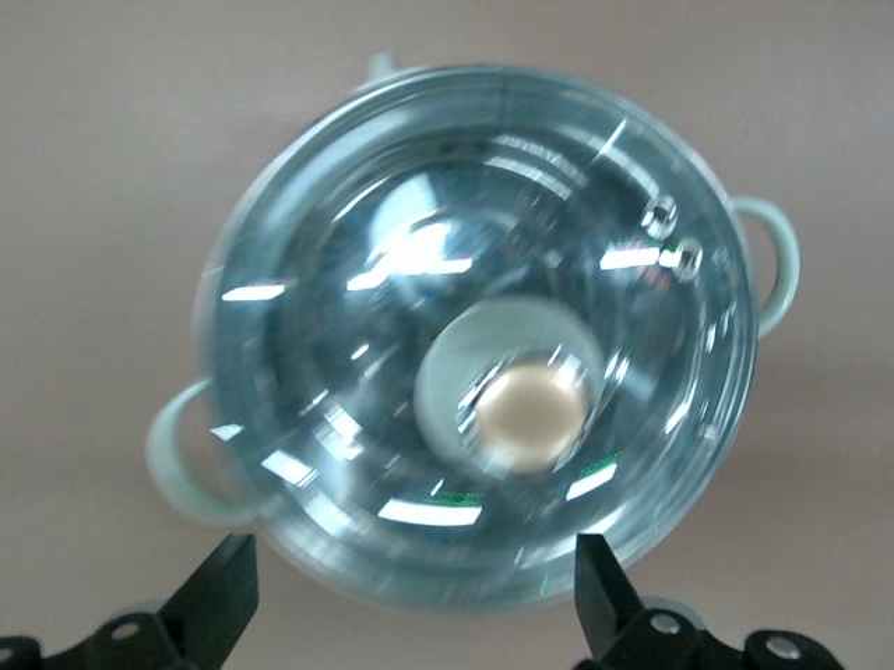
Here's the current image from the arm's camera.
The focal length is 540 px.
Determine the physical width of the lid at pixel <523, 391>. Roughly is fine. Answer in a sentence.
The physical width of the lid at pixel <523, 391> comes out to 24 centimetres.
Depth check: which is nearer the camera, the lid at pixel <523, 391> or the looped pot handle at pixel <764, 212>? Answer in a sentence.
Checking the lid at pixel <523, 391> against the looped pot handle at pixel <764, 212>, the one with less depth is the lid.
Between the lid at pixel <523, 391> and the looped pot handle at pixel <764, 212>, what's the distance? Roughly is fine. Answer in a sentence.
The vector from the lid at pixel <523, 391> to the looped pot handle at pixel <764, 212> has a length of 17 centimetres.
